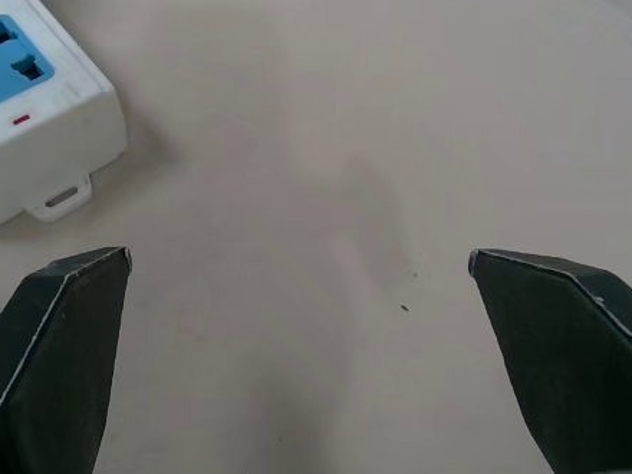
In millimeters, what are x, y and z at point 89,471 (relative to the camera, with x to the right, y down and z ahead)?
(-31, 32, 76)

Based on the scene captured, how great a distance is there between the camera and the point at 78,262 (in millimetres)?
84

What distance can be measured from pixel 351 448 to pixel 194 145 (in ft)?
0.36

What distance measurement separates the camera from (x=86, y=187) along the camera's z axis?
18.0cm

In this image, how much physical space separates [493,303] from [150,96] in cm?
15.0

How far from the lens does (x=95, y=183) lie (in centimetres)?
18.1

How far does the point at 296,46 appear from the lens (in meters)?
0.23

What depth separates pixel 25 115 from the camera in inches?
6.04

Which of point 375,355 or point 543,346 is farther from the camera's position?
point 375,355

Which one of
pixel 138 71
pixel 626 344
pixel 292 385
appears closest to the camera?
pixel 626 344

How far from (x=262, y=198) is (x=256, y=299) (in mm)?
37

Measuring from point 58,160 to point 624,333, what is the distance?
15.5 centimetres

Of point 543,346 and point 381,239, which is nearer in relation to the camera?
point 543,346

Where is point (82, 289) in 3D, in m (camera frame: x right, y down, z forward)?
(-0.032, 0.007, 0.076)

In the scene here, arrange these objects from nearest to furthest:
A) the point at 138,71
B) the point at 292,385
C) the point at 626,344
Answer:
the point at 626,344 < the point at 292,385 < the point at 138,71

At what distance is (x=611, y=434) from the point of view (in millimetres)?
74

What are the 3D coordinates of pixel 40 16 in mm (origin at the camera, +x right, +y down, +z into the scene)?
(-90, -72, 172)

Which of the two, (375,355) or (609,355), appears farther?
(375,355)

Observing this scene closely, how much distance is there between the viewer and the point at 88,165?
7.05 inches

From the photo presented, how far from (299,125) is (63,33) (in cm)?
8.7

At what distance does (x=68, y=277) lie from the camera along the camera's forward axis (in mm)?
74

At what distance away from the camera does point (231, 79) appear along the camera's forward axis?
21.3 cm

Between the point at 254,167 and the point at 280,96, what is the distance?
3.5 centimetres
